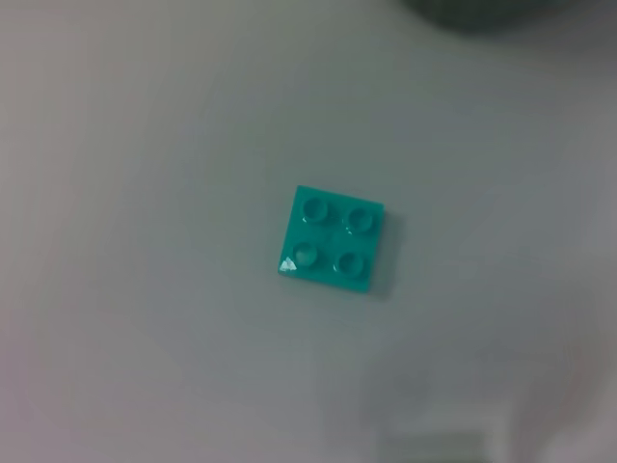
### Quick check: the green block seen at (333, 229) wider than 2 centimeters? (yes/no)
Yes.

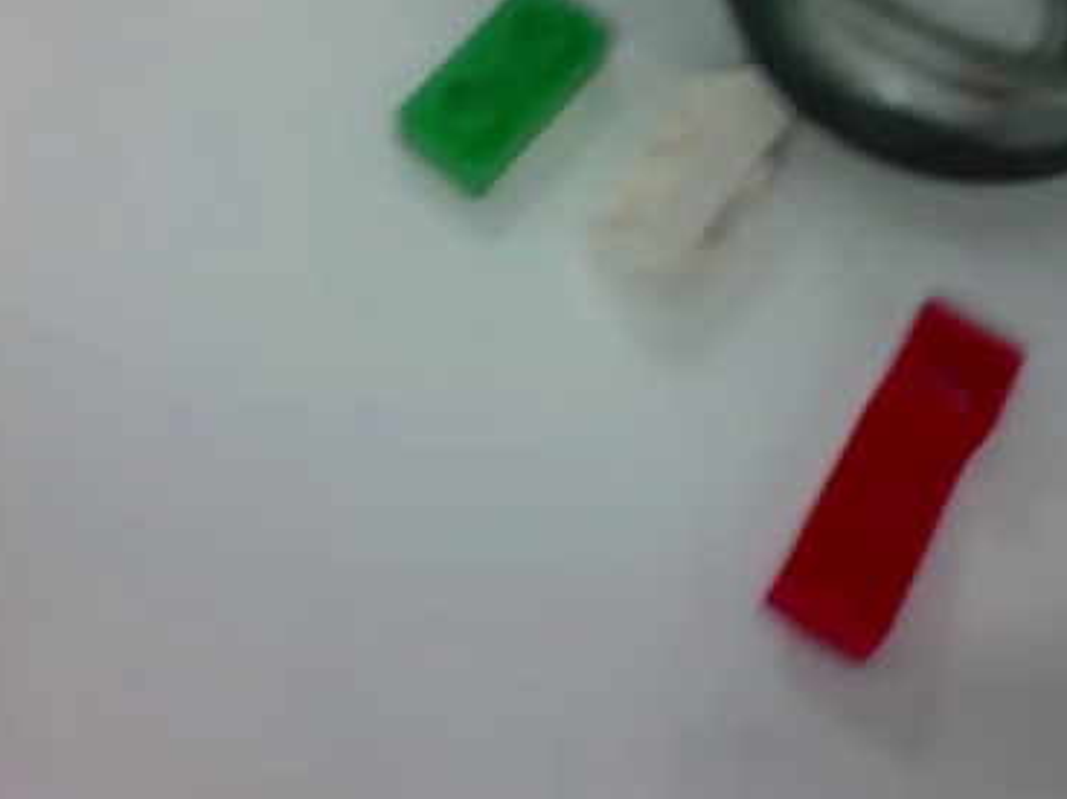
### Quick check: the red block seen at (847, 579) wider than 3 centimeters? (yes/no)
No.

